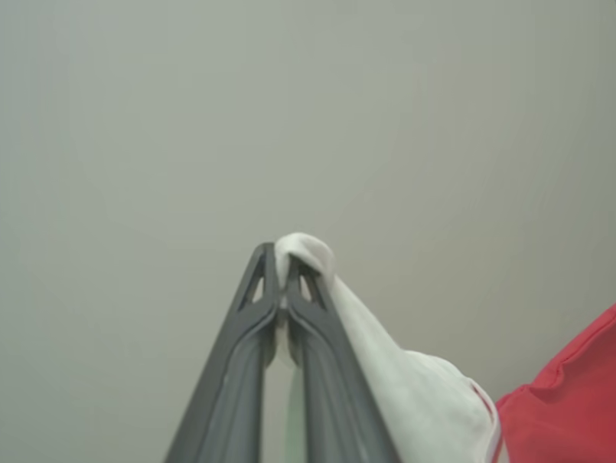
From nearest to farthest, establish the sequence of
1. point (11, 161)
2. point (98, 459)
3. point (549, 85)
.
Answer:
point (11, 161)
point (98, 459)
point (549, 85)

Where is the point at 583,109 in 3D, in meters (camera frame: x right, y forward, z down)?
(0.396, 0.570, -0.177)

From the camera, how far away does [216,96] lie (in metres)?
0.42

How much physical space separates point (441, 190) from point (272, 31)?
290 mm

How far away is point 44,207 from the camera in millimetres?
383

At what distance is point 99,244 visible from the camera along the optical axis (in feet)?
1.30

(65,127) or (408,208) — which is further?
(408,208)

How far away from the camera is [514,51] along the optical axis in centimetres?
52.1

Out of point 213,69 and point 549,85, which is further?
point 549,85

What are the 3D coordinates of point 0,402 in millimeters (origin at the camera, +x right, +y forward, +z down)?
(-360, 390, 202)

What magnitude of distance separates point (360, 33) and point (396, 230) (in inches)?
9.79

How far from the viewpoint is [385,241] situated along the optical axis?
0.49 metres

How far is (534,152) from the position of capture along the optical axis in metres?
0.55

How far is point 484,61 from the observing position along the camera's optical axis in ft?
1.67

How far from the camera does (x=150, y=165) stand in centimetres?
40.5

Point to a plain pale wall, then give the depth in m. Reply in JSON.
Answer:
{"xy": [158, 158], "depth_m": 0.407}

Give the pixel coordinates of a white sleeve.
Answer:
(411,410)

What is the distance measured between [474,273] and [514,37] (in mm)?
319

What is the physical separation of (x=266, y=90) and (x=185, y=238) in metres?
0.20
